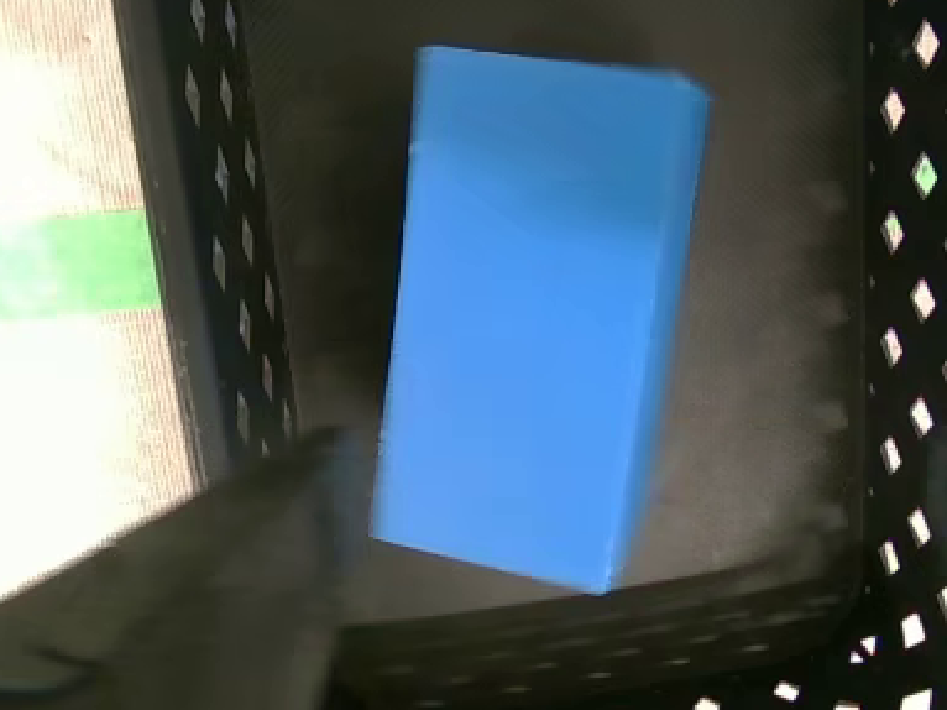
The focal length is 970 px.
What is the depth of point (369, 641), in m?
0.205
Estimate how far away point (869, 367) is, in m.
0.210
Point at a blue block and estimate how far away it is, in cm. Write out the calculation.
Location: (550, 189)
Edge pixels: (508, 570), (565, 63)
Size in the image = sqrt((565 - 508)^2 + (570 - 63)^2) = 510 px
Actual size ≈ 8.2 cm
Depth = focal length * actual size / size in the image = 970 * 8.2 / 510 = 15.6 cm
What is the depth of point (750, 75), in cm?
19.4
